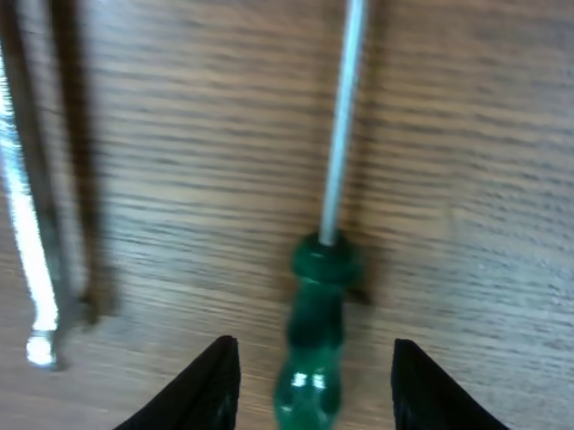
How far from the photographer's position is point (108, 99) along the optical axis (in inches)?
3.64

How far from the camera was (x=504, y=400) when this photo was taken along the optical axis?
0.115 meters

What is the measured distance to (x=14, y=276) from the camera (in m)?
0.122

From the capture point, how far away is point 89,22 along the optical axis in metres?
0.085

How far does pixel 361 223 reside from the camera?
0.315 ft

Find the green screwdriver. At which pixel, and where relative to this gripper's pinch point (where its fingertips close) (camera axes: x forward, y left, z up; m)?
(318, 329), offset (0.001, -0.001, 0.006)

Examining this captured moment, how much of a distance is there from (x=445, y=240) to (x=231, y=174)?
0.056m

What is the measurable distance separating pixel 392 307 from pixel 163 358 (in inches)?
2.98

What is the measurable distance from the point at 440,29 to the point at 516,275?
63 millimetres

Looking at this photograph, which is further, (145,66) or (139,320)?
(139,320)

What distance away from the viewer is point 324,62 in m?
0.081

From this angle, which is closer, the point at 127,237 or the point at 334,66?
the point at 334,66

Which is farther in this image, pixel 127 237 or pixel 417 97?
pixel 127 237

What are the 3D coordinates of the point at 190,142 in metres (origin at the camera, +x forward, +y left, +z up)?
(0.094, 0.023, 0.017)

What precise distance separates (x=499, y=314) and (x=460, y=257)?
2.2 cm

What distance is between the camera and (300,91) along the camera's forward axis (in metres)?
0.084

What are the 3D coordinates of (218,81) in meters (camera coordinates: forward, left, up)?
(0.086, 0.015, 0.029)

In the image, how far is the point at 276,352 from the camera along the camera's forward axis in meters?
0.120
